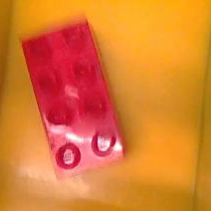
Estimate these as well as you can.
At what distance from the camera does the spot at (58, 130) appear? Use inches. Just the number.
6.8
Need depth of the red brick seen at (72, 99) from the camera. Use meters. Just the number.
0.173
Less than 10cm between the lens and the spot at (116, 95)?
No.
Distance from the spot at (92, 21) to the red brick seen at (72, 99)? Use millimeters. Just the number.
46
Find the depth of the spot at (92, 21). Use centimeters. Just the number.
19.8
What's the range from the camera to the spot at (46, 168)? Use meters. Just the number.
0.189
